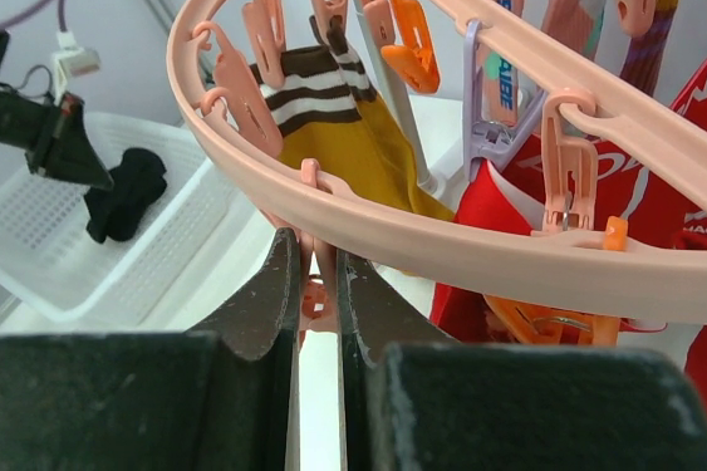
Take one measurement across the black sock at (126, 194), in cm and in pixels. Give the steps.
Real size ≈ 14.5 cm
Edge pixels: (90, 235), (160, 159)
Apparent size = √((160 - 90)² + (235 - 159)²) = 103 px
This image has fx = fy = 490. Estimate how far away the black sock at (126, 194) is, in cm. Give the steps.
Depth = focal length · real size / apparent size = 490 · 14.5 / 103 = 69.0 cm
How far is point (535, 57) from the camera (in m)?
0.149
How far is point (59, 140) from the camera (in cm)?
55.8
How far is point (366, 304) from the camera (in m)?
0.090
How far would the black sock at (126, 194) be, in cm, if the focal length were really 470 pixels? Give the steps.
Depth = focal length · real size / apparent size = 470 · 14.5 / 103 = 66.2 cm
